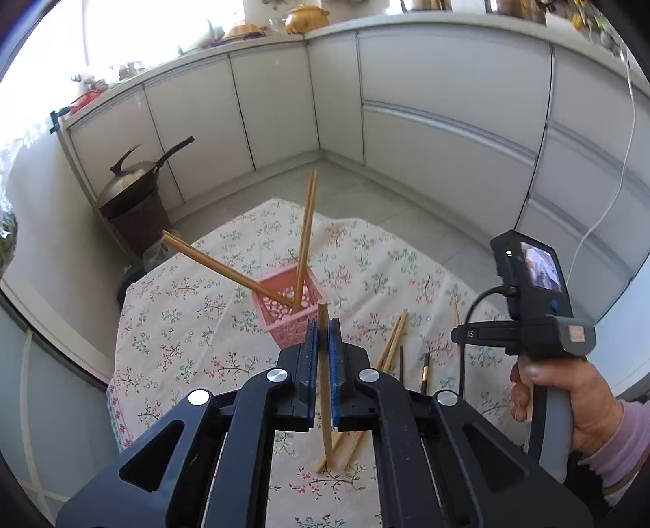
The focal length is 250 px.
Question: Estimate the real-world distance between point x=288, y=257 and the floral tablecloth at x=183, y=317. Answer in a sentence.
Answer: distance from point x=288, y=257 to the floral tablecloth at x=183, y=317 is roughly 225mm

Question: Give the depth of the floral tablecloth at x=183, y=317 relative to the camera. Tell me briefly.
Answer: The floral tablecloth at x=183, y=317 is at a depth of 387mm.

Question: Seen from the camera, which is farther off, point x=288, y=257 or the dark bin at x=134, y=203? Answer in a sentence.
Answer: Looking at point x=288, y=257 and the dark bin at x=134, y=203, the one further back is the dark bin at x=134, y=203.

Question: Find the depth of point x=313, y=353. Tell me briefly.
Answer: Point x=313, y=353 is at a depth of 91mm.

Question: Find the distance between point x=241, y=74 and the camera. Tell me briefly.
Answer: The distance from the camera to point x=241, y=74 is 868mm.

